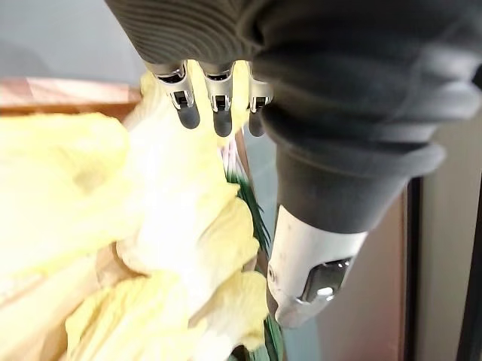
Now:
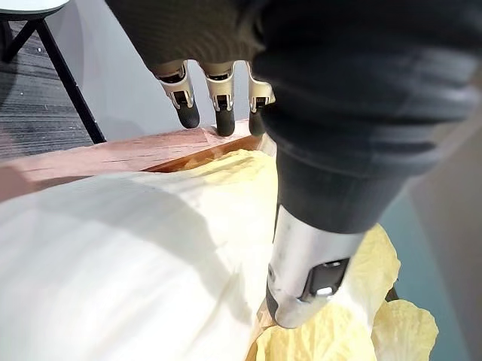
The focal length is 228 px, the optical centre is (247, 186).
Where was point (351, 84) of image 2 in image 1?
on the gripper
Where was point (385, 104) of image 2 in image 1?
on the gripper
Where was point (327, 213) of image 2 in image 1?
on the gripper
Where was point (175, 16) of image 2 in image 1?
on the gripper
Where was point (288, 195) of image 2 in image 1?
on the gripper
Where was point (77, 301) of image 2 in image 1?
out of view
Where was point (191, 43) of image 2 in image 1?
on the gripper
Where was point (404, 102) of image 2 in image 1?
on the gripper
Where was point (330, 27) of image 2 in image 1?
on the gripper
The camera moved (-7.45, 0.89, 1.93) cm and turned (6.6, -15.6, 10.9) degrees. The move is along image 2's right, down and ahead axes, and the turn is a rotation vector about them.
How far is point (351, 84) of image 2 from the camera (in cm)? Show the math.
Match in image 1: it moves with the camera, so can't triangulate
Estimated depth ≈ 4.5 cm
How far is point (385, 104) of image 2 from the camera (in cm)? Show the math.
Match in image 1: it moves with the camera, so can't triangulate
Estimated depth ≈ 4.5 cm
